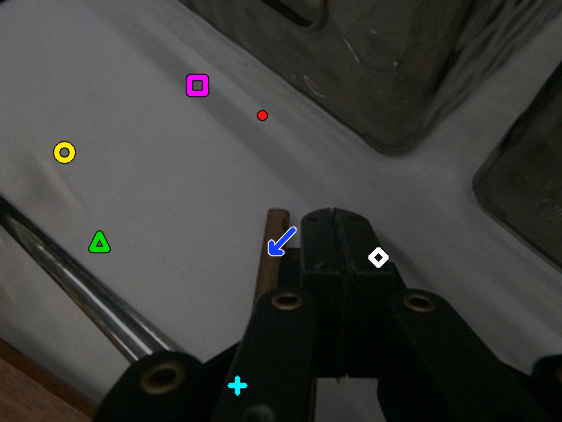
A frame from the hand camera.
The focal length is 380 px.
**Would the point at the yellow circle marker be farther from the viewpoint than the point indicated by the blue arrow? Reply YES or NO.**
YES

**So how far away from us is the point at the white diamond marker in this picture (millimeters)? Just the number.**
76

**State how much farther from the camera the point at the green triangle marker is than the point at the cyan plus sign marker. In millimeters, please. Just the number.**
70

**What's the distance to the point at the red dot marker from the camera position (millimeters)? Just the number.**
137

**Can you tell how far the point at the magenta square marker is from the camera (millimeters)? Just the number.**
145

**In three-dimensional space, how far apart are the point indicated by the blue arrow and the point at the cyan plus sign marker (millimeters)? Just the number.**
55

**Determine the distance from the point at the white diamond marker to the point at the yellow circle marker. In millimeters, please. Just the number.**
117

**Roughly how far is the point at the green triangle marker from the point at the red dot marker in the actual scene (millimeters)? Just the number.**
68

